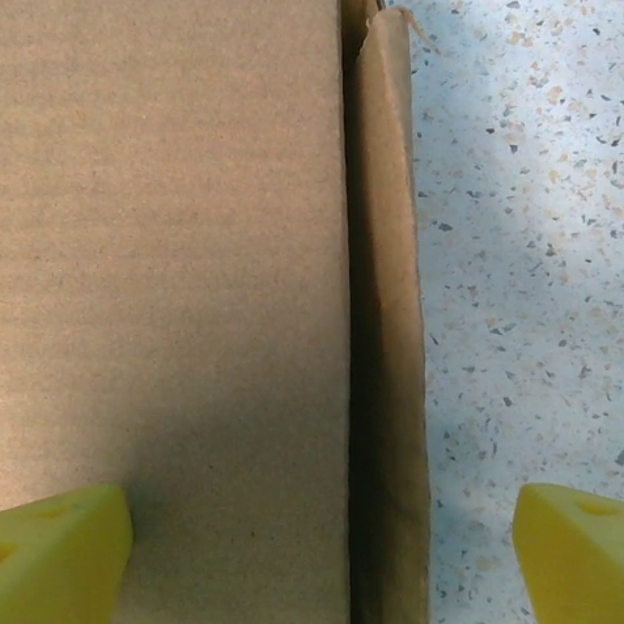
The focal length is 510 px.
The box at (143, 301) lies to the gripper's left.
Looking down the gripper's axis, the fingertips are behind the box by 2.2 cm.
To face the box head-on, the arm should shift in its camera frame up.
